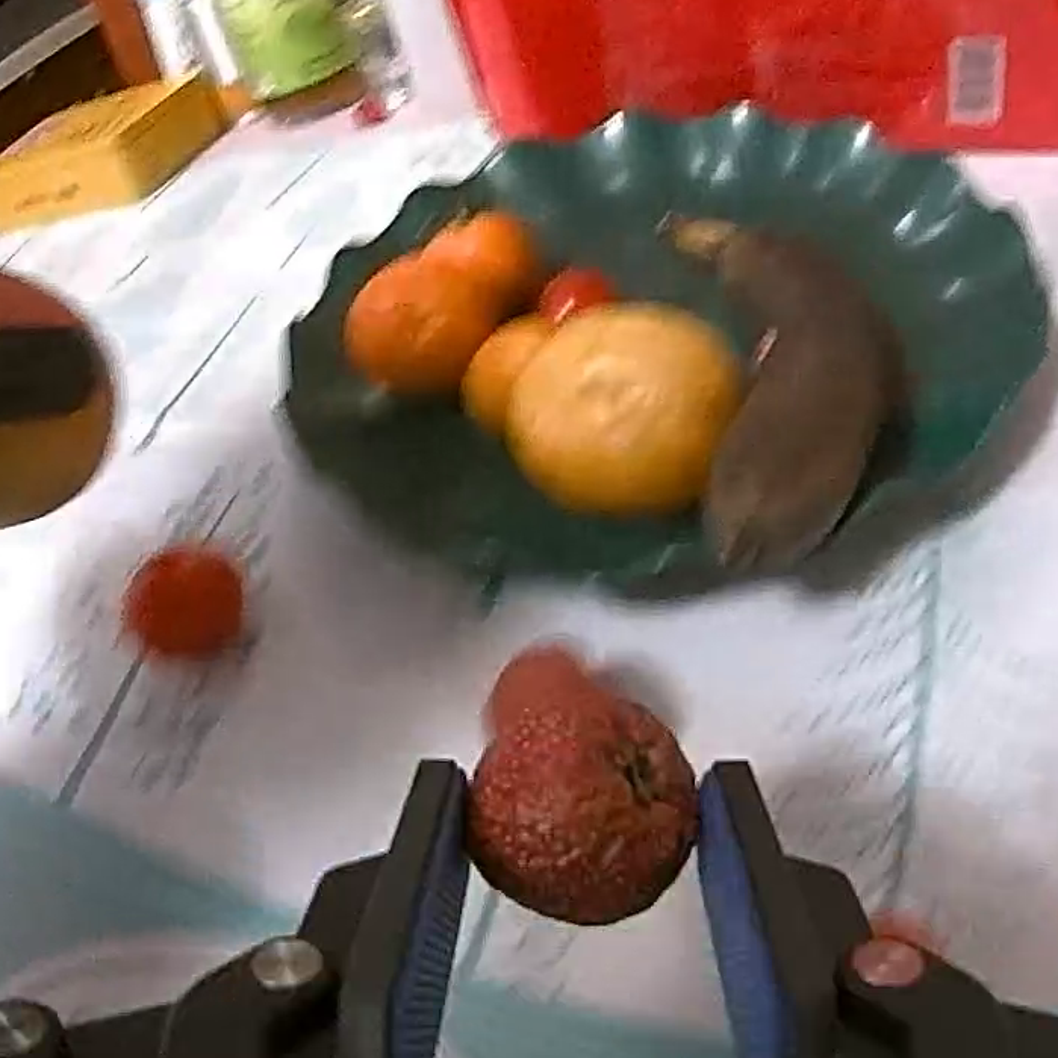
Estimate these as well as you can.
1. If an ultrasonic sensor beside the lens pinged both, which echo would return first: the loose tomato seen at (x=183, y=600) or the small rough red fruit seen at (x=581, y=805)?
the small rough red fruit
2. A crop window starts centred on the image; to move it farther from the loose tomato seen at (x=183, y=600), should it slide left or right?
right
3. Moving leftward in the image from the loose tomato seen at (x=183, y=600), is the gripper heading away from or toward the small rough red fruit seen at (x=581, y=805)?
away from
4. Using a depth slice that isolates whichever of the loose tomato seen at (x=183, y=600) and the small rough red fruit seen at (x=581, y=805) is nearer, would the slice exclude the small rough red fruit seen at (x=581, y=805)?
no
